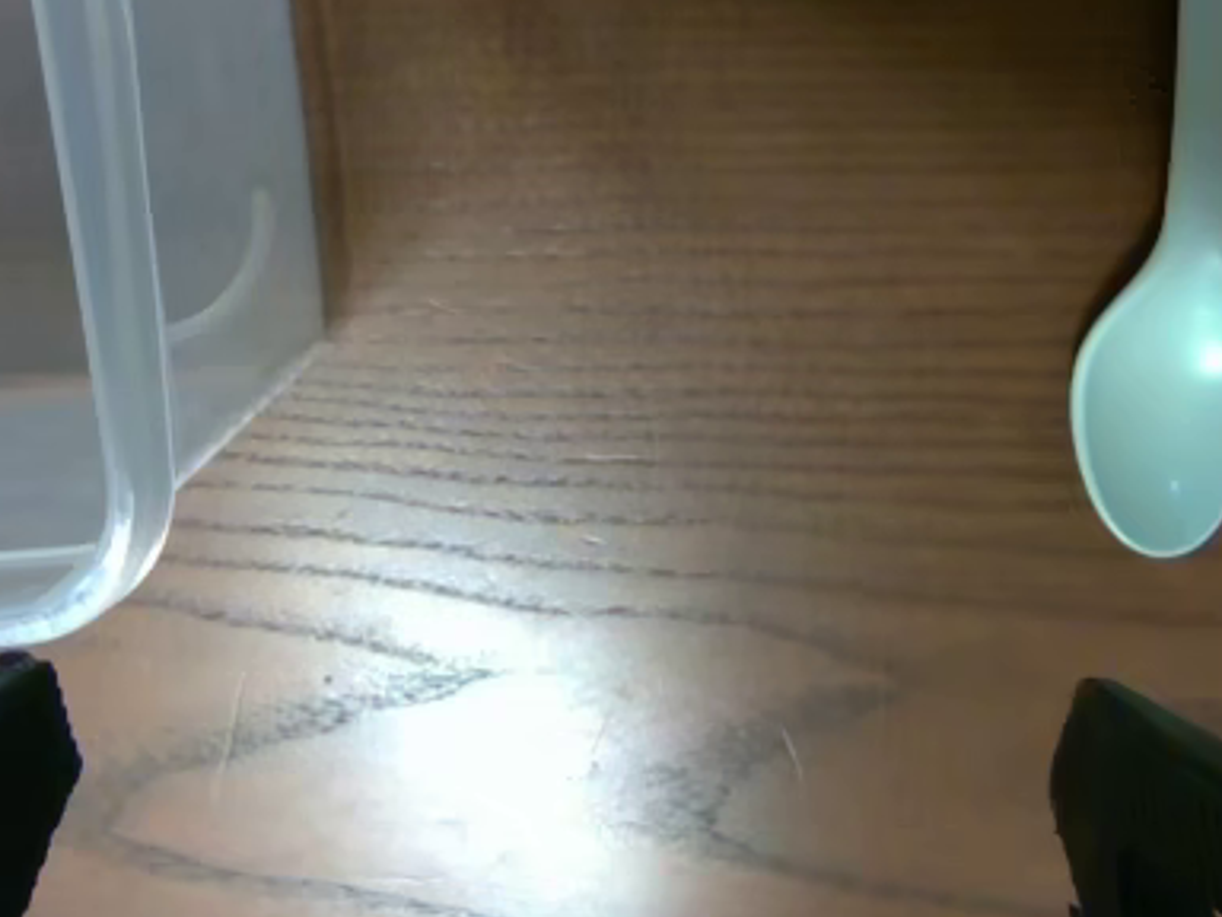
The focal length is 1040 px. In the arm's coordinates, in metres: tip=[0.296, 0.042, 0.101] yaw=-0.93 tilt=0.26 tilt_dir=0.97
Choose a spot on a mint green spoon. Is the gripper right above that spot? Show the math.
Mint green spoon: pixel (1175, 351)
Where the gripper would land: (599, 447)
Gap right in the image ≈ 0.104 m
Gap up in the image ≈ 0.022 m
Image right, in the arm's axes = (cos(yaw), sin(yaw)) = (cos(-0.93), sin(-0.93)) = (0.598, -0.802)
Image up, in the arm's axes = (-sin(yaw), cos(yaw)) = (0.802, 0.598)
Move = gap right * image right + gap up * image up = 0.104 * (0.598, -0.802) + 0.022 * (0.802, 0.598) = (0.080, -0.070) m
Target = tip + move = (0.296, 0.042) + (0.080, -0.070) = (0.376, -0.028) m
Length of the move = sqrt(0.080^2 + (-0.070)^2) = 0.106 m
Lined up (within 0.02 m)? 0.106 >= 0.02, so no
